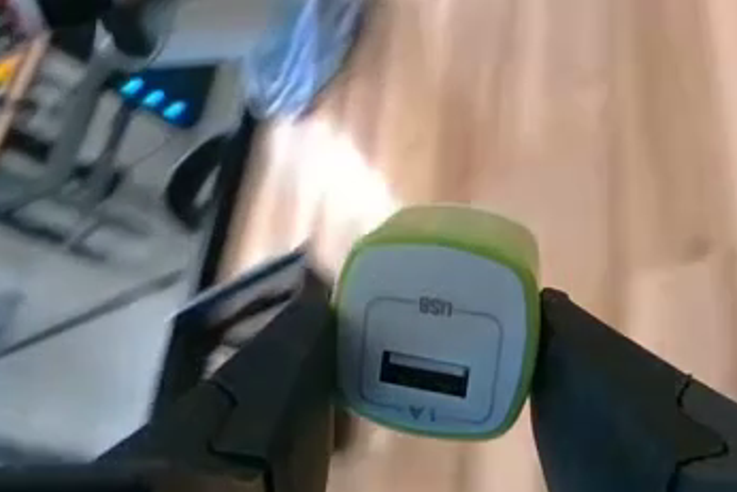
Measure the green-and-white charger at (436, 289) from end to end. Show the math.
Physical size ≈ 3.2 cm
Edges: (436, 205), (436, 435)
Size in pixels = 435 - 205 = 230 px
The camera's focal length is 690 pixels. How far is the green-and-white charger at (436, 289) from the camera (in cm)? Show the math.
Distance = focal length × physical size / size in pixels = 690 × 3.2 / 230 = 9.6 cm
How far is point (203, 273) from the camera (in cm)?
57.7
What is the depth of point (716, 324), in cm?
23.9
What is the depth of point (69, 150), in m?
3.436
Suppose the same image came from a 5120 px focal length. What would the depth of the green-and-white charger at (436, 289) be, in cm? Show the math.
Distance = focal length × physical size / size in pixels = 5120 × 3.2 / 230 = 71.2 cm
